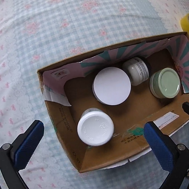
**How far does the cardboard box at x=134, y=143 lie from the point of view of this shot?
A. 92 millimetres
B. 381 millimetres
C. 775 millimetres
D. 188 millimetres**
D. 188 millimetres

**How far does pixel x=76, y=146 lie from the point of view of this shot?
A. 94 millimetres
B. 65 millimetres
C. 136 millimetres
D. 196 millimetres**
D. 196 millimetres

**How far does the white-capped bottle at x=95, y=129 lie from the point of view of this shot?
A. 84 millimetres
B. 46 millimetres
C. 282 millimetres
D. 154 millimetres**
D. 154 millimetres

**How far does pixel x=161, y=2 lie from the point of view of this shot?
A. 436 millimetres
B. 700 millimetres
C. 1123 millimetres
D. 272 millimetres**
D. 272 millimetres

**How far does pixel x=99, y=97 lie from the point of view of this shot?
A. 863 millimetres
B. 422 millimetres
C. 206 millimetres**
C. 206 millimetres

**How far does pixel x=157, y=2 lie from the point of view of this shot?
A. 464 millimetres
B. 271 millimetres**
B. 271 millimetres

